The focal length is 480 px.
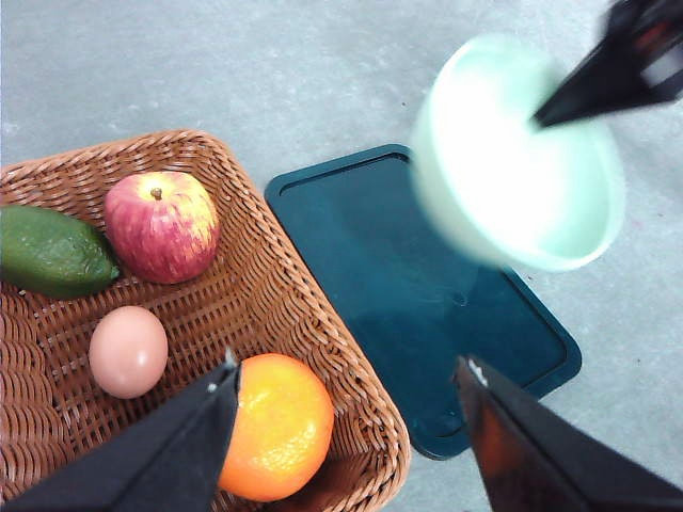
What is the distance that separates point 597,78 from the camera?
0.957ft

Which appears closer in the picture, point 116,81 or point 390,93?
point 116,81

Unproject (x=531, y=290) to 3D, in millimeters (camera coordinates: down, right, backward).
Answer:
(31, 157, -432)

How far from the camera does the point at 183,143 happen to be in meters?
0.37

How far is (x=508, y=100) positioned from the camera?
0.33 m

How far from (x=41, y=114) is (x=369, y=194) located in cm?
30.6

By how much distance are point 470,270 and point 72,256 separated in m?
0.30

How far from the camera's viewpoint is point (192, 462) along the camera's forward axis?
0.10m

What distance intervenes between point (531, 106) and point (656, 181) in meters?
0.32

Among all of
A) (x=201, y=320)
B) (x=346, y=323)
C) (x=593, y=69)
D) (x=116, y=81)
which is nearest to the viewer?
(x=593, y=69)

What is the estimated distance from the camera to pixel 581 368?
395 mm

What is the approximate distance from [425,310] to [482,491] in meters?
0.13

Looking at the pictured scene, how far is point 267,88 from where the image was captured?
522 millimetres

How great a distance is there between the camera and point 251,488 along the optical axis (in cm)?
25.1

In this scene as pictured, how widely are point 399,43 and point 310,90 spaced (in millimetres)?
164

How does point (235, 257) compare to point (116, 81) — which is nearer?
point (235, 257)

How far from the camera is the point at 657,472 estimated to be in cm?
35.6

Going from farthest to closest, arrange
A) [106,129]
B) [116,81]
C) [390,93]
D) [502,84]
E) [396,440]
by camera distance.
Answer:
[390,93]
[116,81]
[106,129]
[502,84]
[396,440]

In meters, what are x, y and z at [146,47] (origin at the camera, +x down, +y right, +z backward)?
(-0.223, -0.223, -0.522)

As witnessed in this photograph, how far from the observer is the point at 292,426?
10.12 inches

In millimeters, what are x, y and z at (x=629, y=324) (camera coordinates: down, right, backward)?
(61, 242, -431)

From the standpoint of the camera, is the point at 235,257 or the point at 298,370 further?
the point at 235,257

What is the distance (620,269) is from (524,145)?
0.685 ft
